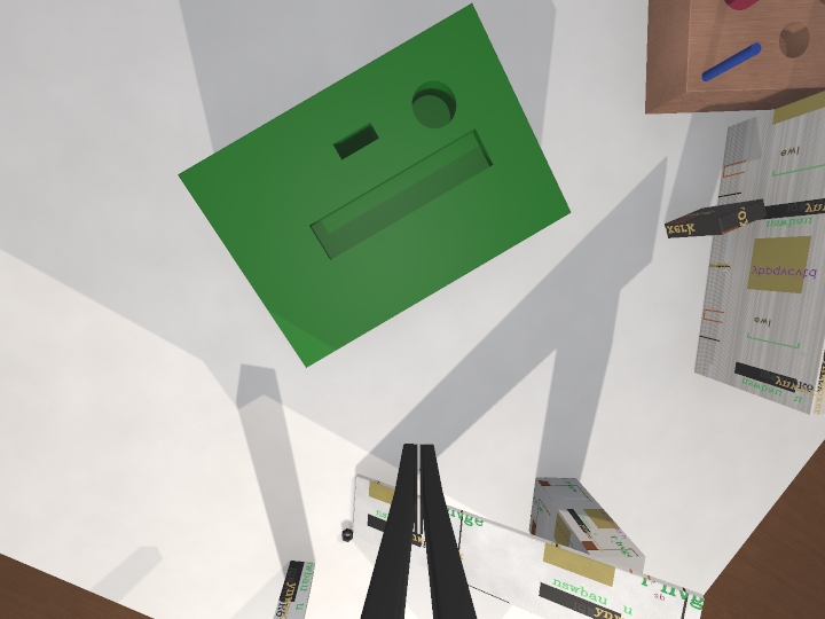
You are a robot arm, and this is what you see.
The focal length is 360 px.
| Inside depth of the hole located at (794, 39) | 16mm |
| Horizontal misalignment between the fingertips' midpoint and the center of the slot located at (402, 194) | 119mm |
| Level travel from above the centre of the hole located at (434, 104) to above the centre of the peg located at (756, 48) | 210mm |
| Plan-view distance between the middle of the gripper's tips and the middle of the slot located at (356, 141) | 155mm |
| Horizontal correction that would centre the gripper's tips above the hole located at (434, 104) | 177mm |
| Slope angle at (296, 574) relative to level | 90 deg |
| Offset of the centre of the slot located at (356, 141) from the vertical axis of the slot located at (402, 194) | 44mm |
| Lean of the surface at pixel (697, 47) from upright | 90 deg |
